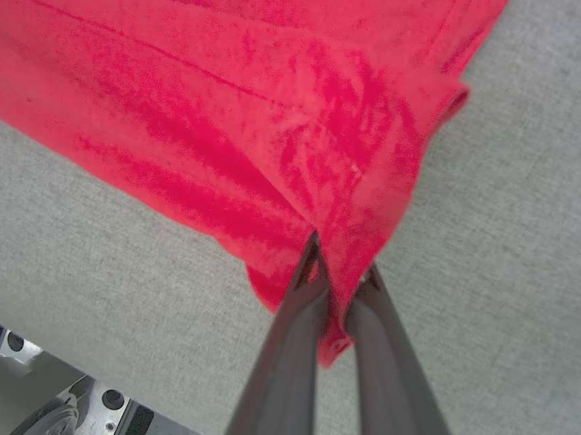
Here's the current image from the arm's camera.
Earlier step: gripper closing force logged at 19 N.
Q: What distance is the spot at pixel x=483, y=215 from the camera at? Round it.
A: 13 cm
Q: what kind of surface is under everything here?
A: It's a flat, light grey surface with a finely speckled texture.
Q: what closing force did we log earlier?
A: The logged closing force was 19 N.
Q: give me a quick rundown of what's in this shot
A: A two-fingered gripper is pinching a bunched-up piece of red fabric over a plain grey surface, with some metallic hardware in the bottom left corner.
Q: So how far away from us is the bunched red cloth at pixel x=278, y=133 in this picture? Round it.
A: 13 cm
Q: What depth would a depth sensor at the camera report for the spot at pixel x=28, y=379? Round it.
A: 37 cm
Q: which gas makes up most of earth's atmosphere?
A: Nitrogen
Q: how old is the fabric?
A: Can't tell from a photo.
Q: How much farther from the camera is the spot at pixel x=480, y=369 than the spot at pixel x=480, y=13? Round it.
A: 2 cm
